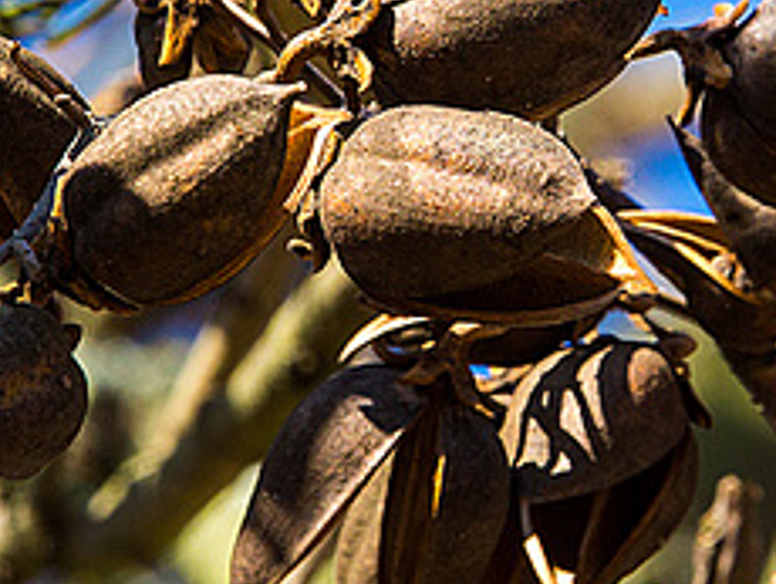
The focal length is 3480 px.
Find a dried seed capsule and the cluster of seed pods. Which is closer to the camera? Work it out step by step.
Dried seed capsule: at (463, 214), depth: about 36.1 cm
Cluster of seed pods: at (474, 349), depth: about 40.6 cm
Comparison: 36.1 < 40.6
Closer to the camera: dried seed capsule
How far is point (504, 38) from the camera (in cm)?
37.5
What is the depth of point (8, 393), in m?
0.36
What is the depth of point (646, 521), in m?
0.40
